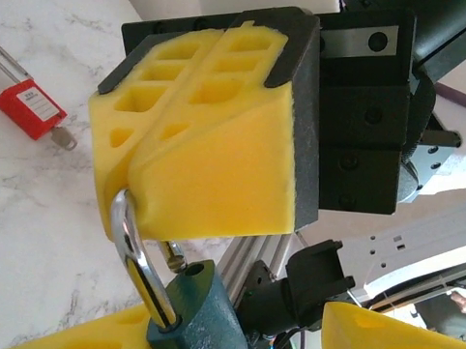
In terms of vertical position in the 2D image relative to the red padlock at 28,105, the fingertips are further down.
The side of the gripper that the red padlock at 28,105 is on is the left.
